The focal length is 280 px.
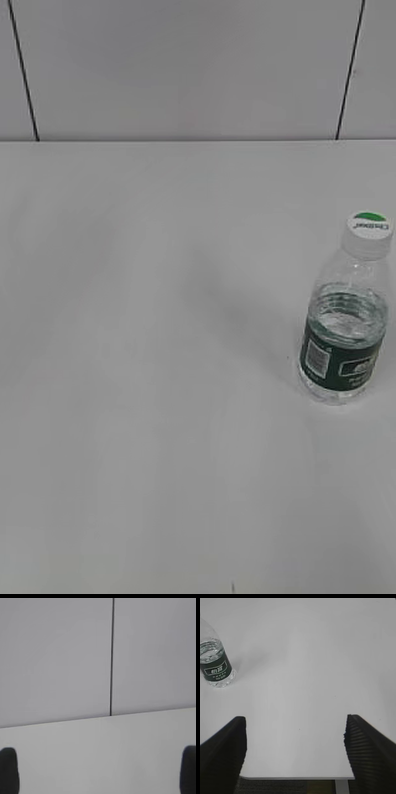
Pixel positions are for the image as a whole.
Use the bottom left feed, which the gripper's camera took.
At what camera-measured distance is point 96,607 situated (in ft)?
1.410

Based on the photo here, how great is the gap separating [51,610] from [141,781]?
27.4 cm

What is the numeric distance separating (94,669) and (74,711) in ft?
0.278

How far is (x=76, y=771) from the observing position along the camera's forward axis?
0.385 meters

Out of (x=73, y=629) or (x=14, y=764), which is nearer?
(x=14, y=764)

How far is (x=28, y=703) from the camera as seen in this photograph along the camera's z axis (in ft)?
1.583

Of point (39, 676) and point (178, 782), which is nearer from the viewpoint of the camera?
point (178, 782)

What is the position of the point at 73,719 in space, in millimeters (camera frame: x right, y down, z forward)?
(-45, 43, 513)

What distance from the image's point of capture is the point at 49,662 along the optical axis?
457 millimetres

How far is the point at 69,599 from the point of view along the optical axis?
1.369ft

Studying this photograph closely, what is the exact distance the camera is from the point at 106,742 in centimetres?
44.0

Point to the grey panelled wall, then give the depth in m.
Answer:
(24,643), 0.435 m

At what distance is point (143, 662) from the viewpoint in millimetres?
488

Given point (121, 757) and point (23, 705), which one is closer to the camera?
point (121, 757)

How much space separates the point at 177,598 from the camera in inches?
17.53

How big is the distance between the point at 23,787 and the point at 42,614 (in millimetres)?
245

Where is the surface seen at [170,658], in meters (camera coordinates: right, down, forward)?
(0.127, -0.066, 0.494)

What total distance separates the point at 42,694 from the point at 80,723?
83mm
